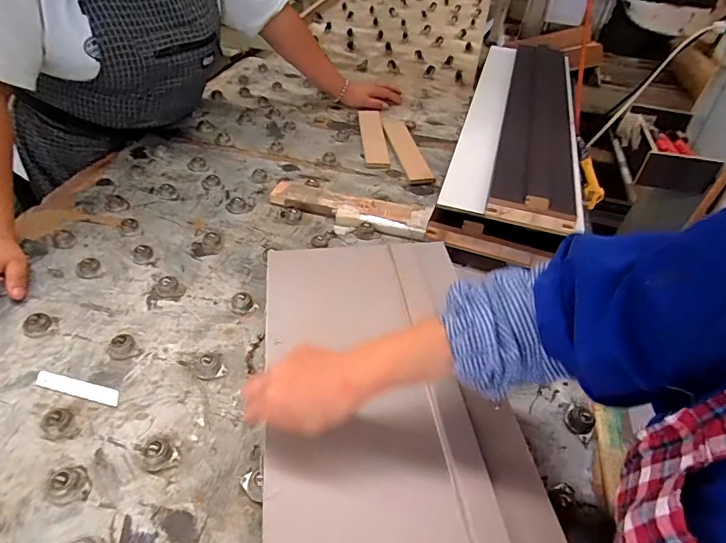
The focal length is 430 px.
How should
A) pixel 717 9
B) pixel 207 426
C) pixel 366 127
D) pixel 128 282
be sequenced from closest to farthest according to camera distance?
pixel 207 426
pixel 128 282
pixel 366 127
pixel 717 9

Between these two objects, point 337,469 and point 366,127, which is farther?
point 366,127

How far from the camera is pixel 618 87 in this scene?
206.8cm

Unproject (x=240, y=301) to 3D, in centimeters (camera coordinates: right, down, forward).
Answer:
(-16.3, 4.1, 58.1)

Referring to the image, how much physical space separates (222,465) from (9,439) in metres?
0.222

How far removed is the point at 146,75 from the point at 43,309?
1.418 feet

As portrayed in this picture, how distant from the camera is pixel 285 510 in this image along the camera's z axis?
383 mm

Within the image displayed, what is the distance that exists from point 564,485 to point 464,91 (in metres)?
1.023

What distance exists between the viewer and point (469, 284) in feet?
1.224

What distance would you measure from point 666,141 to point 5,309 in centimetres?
120.2

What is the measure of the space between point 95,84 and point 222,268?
0.413 meters

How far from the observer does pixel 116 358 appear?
1.712ft

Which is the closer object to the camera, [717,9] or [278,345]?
[278,345]

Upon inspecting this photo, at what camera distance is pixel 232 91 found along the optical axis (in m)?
1.084

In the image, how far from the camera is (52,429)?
45.0 cm

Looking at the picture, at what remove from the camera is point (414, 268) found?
1.968 feet

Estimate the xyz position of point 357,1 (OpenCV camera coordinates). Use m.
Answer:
(-0.022, -1.125, 1.784)

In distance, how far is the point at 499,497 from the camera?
0.390 meters

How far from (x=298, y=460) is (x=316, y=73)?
90.1cm

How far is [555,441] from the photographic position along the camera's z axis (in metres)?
0.475

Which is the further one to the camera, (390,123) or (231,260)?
(390,123)

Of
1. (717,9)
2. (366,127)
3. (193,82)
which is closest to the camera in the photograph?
(193,82)

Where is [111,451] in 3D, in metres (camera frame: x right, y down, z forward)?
(-0.256, 0.183, 0.446)
